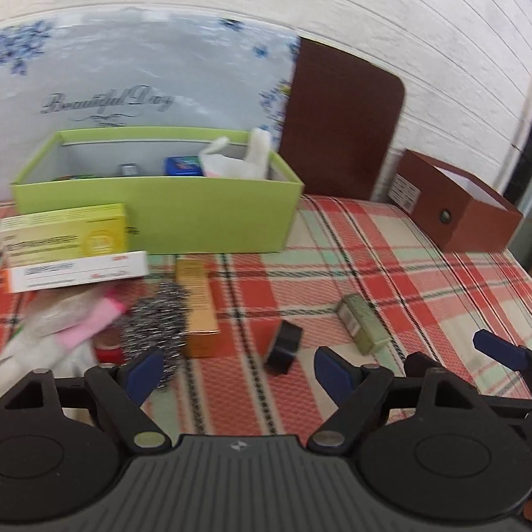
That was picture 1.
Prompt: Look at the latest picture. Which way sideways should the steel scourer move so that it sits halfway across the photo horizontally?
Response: Right

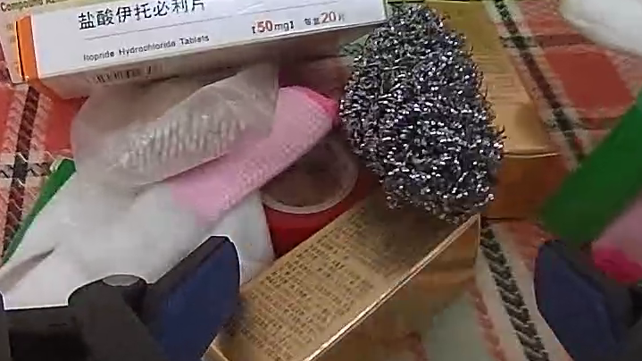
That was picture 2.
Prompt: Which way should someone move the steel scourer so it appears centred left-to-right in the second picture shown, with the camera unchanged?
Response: Left

